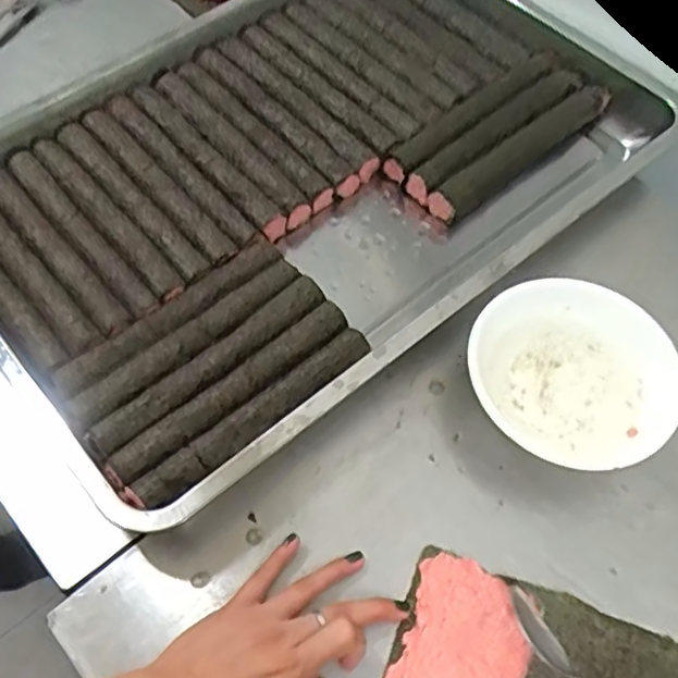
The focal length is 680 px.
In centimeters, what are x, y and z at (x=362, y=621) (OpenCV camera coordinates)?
(1.5, 17.6, 41.2)

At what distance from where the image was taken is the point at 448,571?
0.444m

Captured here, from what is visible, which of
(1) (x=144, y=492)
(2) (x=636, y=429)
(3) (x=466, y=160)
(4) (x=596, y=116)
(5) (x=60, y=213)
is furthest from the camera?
(4) (x=596, y=116)

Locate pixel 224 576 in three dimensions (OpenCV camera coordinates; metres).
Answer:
(-0.076, 0.158, 0.436)

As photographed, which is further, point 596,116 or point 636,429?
point 596,116

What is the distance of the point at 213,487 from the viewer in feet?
1.376

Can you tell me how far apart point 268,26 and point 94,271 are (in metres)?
0.311

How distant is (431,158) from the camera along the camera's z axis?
600 mm

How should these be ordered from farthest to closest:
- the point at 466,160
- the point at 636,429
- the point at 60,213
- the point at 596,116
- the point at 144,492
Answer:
the point at 596,116
the point at 466,160
the point at 60,213
the point at 636,429
the point at 144,492

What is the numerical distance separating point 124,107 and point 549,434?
1.476 feet

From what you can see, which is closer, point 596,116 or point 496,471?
point 496,471

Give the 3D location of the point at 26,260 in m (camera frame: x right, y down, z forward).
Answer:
(-0.242, -0.061, 0.513)

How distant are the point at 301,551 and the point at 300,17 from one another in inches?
20.02

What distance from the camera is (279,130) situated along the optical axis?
0.603m

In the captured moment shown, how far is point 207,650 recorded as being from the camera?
1.279 feet

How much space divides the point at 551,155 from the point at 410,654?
18.18 inches

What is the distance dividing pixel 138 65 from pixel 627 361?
0.490 m

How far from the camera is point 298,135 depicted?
0.602m

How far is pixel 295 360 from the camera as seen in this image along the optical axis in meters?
0.493

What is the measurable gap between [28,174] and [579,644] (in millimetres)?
540

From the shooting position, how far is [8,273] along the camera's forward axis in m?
0.503

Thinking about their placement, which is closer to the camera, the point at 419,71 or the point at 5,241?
the point at 5,241

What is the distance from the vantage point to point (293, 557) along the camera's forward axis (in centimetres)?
44.1
